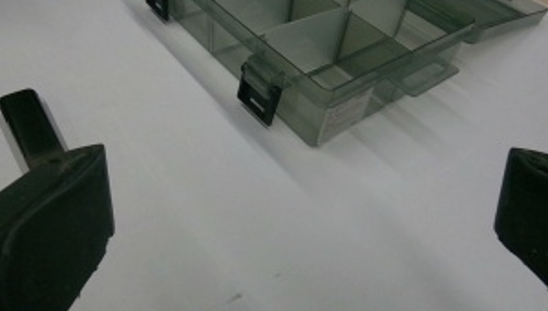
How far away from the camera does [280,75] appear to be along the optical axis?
0.193m

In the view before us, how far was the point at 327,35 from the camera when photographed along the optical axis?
23.1 centimetres

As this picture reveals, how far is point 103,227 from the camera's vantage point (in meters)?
0.081

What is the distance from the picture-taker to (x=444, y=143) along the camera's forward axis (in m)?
0.224

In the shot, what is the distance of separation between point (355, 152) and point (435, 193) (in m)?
0.044

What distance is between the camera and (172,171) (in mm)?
192

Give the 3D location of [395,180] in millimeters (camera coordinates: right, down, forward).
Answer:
(62, 12, 203)

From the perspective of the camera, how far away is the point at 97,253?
0.079m

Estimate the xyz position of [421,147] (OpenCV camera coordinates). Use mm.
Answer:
(81, -5, 219)

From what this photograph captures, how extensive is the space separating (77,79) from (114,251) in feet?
0.376

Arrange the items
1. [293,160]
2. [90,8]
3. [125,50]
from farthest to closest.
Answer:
[90,8], [125,50], [293,160]

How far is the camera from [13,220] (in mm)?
56

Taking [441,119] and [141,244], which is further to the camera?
[441,119]

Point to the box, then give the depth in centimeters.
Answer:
(346,112), 20.2 centimeters

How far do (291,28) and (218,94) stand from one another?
0.057 m

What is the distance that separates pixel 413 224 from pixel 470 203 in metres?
0.034

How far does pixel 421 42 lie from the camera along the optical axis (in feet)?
0.913

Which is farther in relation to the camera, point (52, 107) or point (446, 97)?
point (446, 97)
